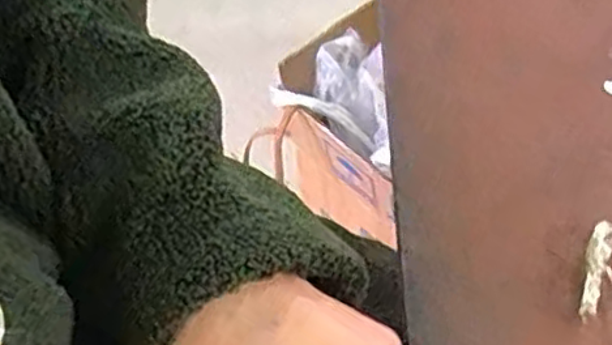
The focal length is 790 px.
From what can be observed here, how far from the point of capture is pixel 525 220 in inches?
14.43

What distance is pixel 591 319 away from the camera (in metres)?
0.329

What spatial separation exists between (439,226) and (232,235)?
0.130 meters

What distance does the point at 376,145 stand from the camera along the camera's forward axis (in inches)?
36.76

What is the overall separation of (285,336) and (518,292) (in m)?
0.132

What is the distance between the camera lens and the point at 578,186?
375 mm

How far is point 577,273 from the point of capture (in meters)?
0.345

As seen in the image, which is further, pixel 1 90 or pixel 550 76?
pixel 550 76

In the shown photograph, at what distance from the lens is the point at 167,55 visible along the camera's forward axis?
0.343m

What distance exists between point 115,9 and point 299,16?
1.290 metres

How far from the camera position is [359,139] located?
95.2 cm

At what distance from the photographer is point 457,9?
0.450 m

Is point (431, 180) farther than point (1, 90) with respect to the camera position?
Yes

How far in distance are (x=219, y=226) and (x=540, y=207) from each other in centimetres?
17.3

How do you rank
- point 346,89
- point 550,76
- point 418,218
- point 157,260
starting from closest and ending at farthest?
point 157,260, point 418,218, point 550,76, point 346,89

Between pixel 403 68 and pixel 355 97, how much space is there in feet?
1.873

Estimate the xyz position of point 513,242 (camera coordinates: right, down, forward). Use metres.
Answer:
(0.096, 0.033, 0.358)

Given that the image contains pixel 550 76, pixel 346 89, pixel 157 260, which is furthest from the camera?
pixel 346 89

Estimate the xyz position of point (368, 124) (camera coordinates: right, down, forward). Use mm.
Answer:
(78, -59, 972)

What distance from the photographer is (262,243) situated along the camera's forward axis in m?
0.271

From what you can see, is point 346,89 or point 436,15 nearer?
point 436,15

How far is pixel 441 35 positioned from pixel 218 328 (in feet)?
0.787

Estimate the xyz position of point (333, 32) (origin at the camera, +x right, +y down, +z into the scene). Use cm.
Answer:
(3.6, -18.2, 102.5)
